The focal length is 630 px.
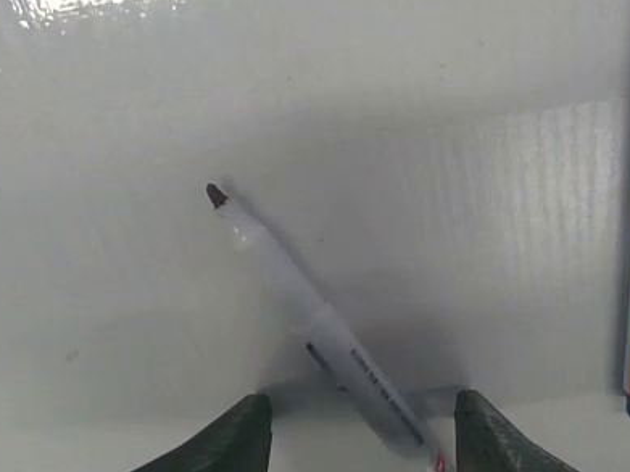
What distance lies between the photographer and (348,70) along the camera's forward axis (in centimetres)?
11.5

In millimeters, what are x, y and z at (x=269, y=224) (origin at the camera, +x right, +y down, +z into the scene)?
(-9, -2, 129)

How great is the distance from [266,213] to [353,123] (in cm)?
2.5

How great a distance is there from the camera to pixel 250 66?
0.117m

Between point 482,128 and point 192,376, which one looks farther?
point 192,376

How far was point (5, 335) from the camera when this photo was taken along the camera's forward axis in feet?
0.480

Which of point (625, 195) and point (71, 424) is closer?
point (625, 195)

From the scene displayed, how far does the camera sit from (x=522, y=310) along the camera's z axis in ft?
0.433

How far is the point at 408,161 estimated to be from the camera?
121mm

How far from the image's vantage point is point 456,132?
4.64 inches

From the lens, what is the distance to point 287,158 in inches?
4.85

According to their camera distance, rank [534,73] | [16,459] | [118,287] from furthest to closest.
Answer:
[16,459], [118,287], [534,73]

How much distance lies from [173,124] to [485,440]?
83 mm

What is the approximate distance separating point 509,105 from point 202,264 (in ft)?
0.228

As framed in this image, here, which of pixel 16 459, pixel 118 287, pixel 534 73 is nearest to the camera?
pixel 534 73

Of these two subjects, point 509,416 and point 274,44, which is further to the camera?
point 509,416

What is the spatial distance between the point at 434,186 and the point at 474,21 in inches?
1.20

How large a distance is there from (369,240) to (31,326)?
0.254 ft

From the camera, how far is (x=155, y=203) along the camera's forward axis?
0.426 feet

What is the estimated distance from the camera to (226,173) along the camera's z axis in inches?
4.95

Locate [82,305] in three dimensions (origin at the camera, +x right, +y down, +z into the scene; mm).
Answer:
(-50, 15, 141)

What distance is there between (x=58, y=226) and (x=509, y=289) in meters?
0.094

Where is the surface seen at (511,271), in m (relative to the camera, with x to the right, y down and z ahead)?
(0.041, 0.007, 0.128)
